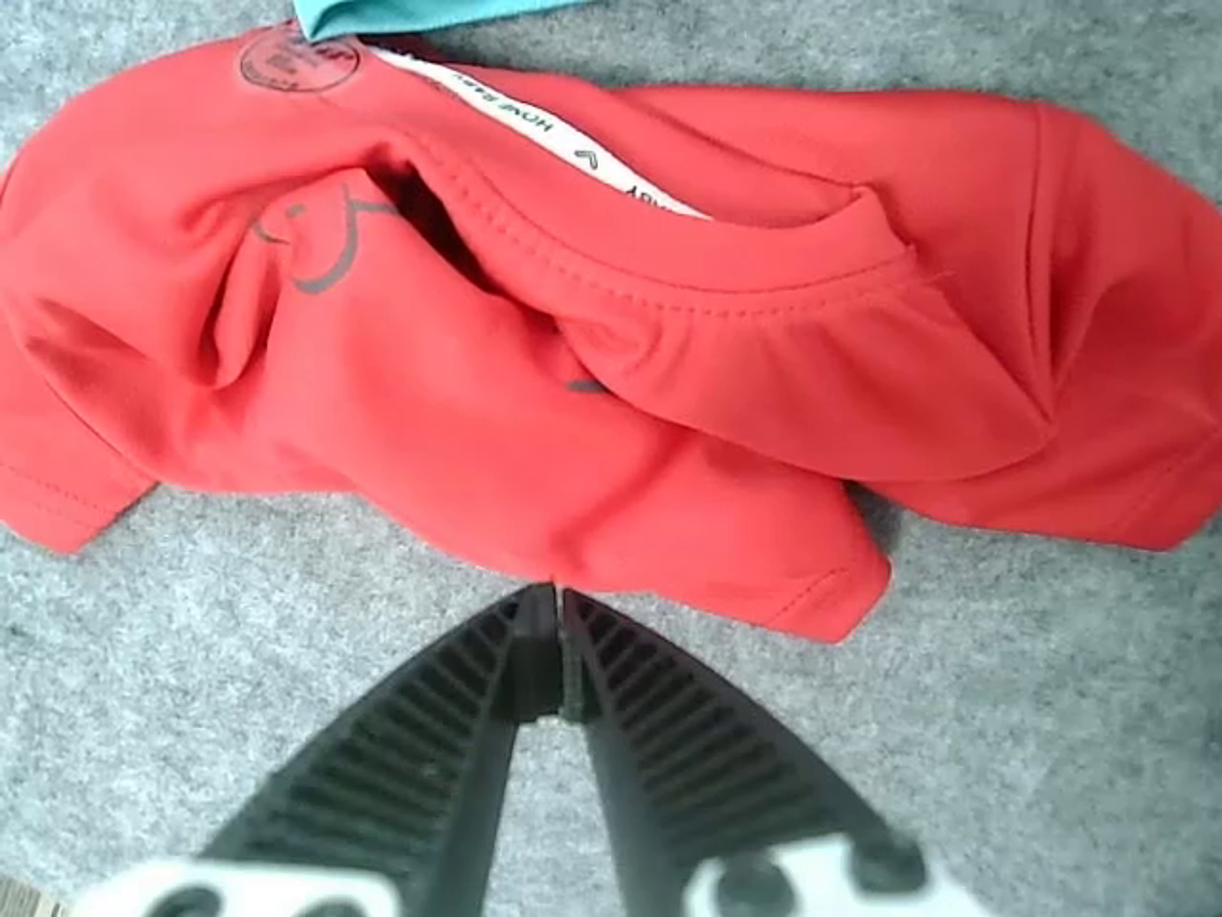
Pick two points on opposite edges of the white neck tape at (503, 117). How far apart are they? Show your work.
Actual size ~ 6.7 cm
Edge pixels: (418, 59), (702, 219)
Apparent size = sqrt((702 - 418)**2 + (219 - 59)**2) = 326 px
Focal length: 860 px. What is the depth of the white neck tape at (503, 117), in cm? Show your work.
Distance = focal length * actual size / apparent size = 860 * 6.7 / 326 = 17.7 cm
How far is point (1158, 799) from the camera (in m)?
0.22
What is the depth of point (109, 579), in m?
0.23
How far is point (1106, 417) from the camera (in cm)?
18.3
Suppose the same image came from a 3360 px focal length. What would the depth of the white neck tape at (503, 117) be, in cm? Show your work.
Distance = focal length * actual size / apparent size = 3360 * 6.7 / 326 = 69.1 cm
